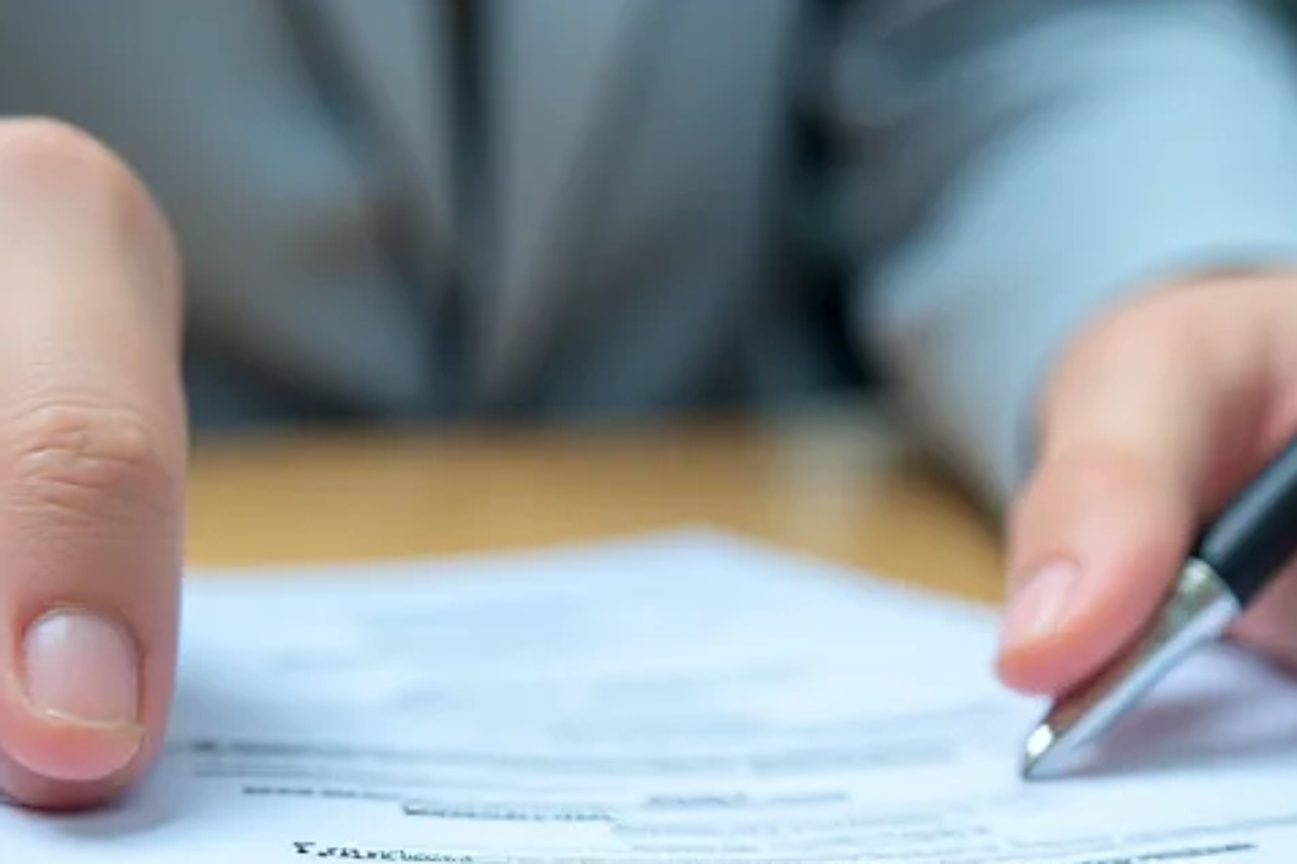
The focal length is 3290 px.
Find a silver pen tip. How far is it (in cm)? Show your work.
Position in the image: (1129, 674)
Endpoints: (1025, 778), (1222, 581)
Size in the image = sqrt((1222 - 1025)^2 + (778 - 581)^2) = 279 px
Actual size: about 3.1 cm
Depth = focal length * actual size / size in the image = 3290 * 3.1 / 279 = 36.6 cm
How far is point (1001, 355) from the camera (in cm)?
53.0
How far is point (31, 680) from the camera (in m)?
0.315
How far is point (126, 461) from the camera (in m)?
0.328
